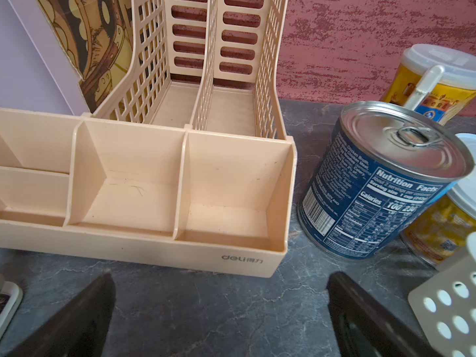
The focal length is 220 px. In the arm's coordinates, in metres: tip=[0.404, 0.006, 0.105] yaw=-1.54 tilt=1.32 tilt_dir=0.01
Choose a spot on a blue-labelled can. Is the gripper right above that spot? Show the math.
Blue-labelled can: at (395, 162)
Where the gripper would land: (209, 340)
Offset right in the image ≈ 0.110 m
Offset up in the image ≈ 0.067 m
Image right, in the arm's axes = (cos(yaw), sin(yaw)) = (cos(-1.54), sin(-1.54)) = (0.031, -1.000)
Image up, in the arm's axes = (-sin(yaw), cos(yaw)) = (1.000, 0.031)
Move = offset right * image right + offset up * image up = 0.110 * (0.031, -1.000) + 0.067 * (1.000, 0.031) = (0.070, -0.108) m
Target = tip + move = (0.404, 0.006) + (0.070, -0.108) = (0.474, -0.102) m
Distance to move = sqrt(0.070^2 + (-0.108)^2) = 0.129 m
Lined up (within 0.02 m)? 0.129 >= 0.02, so no
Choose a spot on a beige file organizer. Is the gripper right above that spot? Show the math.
Beige file organizer: at (24, 189)
Where the gripper would land: (209, 340)
Offset right in the image ≈ -0.155 m
Offset up in the image ≈ 0.081 m
Image right, in the arm's axes = (cos(yaw), sin(yaw)) = (cos(-1.54), sin(-1.54)) = (0.031, -1.000)
Image up, in the arm's axes = (-sin(yaw), cos(yaw)) = (1.000, 0.031)
Move = offset right * image right + offset up * image up = -0.155 * (0.031, -1.000) + 0.081 * (1.000, 0.031) = (0.076, 0.158) m
Target = tip + move = (0.404, 0.006) + (0.076, 0.158) = (0.480, 0.164) m
Distance to move = sqrt(0.076^2 + 0.158^2) = 0.175 m
Lined up (within 0.02 m)? 0.175 >= 0.02, so no
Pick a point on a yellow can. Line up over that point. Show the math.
Yellow can: at (469, 77)
Where the gripper would land: (209, 340)
Offset right in the image ≈ 0.192 m
Offset up in the image ≈ 0.131 m
Image right, in the arm's axes = (cos(yaw), sin(yaw)) = (cos(-1.54), sin(-1.54)) = (0.031, -1.000)
Image up, in the arm's axes = (-sin(yaw), cos(yaw)) = (1.000, 0.031)
Move = offset right * image right + offset up * image up = 0.192 * (0.031, -1.000) + 0.131 * (1.000, 0.031) = (0.137, -0.188) m
Target = tip + move = (0.404, 0.006) + (0.137, -0.188) = (0.541, -0.182) m
Distance to move = sqrt(0.137^2 + (-0.188)^2) = 0.233 m
Already lined up (within 0.02 m)? 0.233 >= 0.02, so no
